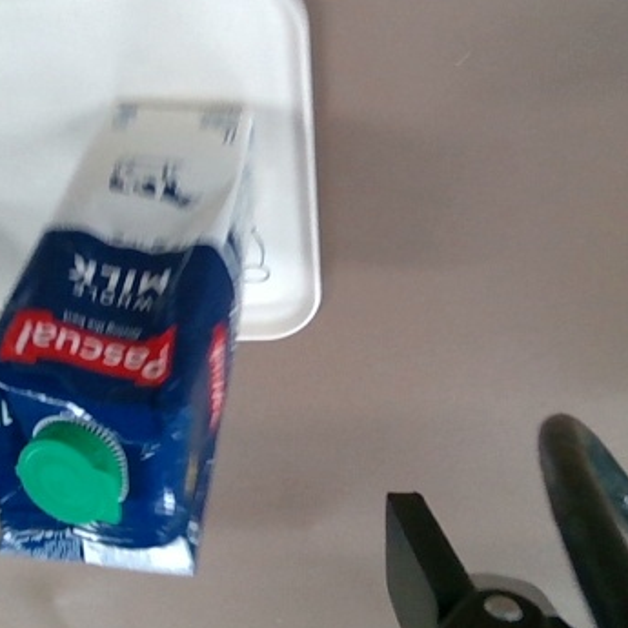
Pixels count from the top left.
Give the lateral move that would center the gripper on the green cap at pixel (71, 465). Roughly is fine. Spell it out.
Left by thirty-five millimetres.
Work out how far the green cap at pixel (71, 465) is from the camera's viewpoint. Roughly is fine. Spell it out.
Two hundred twelve millimetres.
